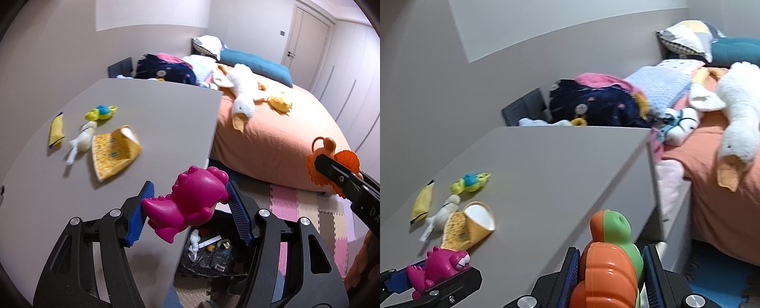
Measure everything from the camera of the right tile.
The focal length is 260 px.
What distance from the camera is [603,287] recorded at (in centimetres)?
8.0

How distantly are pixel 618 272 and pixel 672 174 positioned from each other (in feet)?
2.348

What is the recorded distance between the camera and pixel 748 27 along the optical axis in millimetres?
1954

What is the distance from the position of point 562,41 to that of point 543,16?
0.136m

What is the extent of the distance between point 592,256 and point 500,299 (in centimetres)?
20.6

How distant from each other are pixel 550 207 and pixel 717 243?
2.496ft

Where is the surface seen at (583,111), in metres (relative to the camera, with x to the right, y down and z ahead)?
(0.038, -0.123, 0.736)

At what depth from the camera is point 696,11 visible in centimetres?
221.5

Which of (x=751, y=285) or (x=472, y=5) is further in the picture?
(x=751, y=285)

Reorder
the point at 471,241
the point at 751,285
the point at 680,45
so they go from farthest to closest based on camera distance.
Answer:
1. the point at 680,45
2. the point at 751,285
3. the point at 471,241

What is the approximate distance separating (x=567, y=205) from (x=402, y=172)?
1.576ft

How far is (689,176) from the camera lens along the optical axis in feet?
2.478

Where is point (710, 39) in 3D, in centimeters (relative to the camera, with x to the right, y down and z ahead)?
(100.8, -92.8, 158.9)

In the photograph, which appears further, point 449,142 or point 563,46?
point 563,46

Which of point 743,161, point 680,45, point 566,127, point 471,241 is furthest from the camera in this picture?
point 680,45

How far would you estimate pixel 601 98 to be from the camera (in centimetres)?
72.3

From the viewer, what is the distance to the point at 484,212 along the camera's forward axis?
350mm

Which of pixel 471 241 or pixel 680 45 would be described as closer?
pixel 471 241

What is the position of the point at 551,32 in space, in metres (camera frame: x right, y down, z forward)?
(-0.082, -0.465, 0.896)

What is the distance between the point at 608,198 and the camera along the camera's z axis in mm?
353

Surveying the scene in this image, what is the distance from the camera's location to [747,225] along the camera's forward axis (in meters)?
0.668

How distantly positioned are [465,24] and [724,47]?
168.9 cm

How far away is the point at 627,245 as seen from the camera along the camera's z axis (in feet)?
0.338
